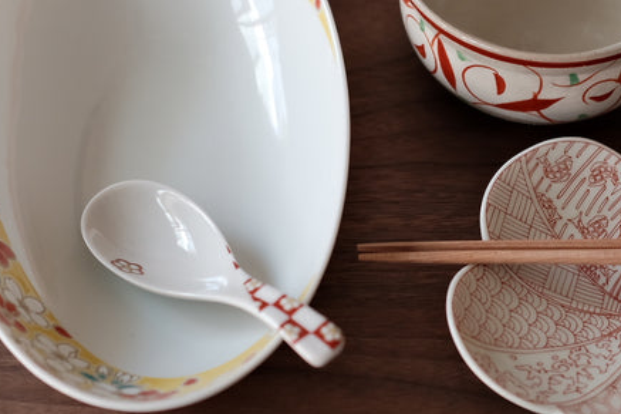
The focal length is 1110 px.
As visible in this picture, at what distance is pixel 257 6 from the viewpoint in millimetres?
680

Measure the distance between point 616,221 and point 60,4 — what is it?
350 millimetres

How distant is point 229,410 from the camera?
557 mm

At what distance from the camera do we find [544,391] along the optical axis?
54cm

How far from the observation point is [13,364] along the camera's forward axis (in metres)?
0.58

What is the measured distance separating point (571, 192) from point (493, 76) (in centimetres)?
8

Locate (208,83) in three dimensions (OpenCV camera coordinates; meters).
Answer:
(-0.06, -0.08, 0.68)

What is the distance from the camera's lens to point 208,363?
1.78ft

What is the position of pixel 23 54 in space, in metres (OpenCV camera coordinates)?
(-0.16, -0.09, 0.65)

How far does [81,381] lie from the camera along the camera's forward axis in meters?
0.52

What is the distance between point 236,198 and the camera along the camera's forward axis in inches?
24.7

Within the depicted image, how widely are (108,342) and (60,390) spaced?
5 cm

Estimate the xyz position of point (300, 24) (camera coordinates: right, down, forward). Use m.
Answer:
(-0.01, -0.11, 0.65)

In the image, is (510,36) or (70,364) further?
(510,36)

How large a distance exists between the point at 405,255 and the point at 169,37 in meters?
0.23

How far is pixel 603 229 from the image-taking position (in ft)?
1.96

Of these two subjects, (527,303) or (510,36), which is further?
(510,36)

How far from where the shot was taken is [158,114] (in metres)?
0.67

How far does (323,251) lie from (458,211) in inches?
3.8

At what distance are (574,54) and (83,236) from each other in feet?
0.91
